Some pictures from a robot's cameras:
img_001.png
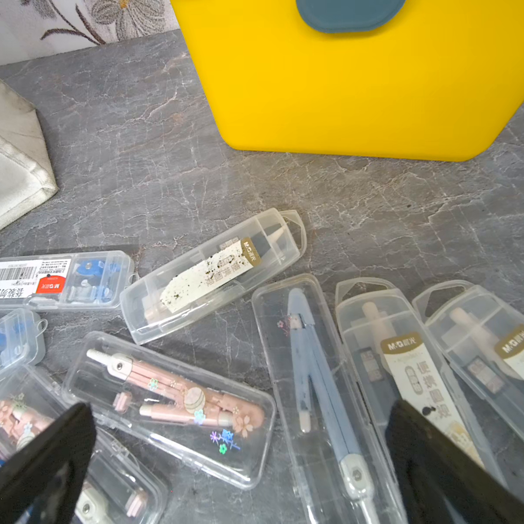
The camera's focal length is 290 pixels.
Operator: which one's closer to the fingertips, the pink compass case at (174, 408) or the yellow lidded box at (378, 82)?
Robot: The pink compass case
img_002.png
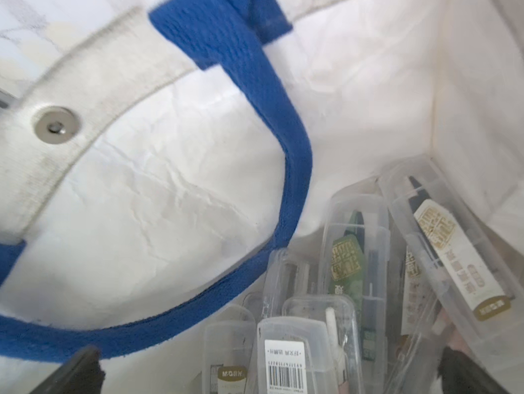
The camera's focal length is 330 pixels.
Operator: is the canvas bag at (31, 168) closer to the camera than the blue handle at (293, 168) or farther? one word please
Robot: Closer
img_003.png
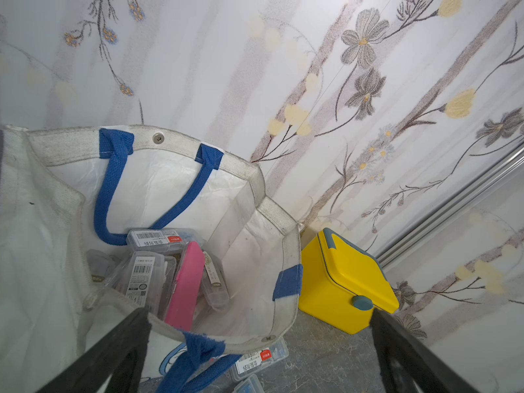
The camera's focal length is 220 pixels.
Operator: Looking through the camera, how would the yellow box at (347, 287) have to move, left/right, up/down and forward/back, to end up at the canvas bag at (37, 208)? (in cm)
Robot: Left 37cm / up 18cm / back 29cm
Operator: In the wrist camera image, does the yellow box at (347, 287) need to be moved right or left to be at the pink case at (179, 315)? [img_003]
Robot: Left
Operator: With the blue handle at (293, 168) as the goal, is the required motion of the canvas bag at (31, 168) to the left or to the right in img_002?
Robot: Right
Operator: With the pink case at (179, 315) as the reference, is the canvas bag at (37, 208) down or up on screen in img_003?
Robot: Up
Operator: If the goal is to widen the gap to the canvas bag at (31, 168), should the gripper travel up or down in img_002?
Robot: Down
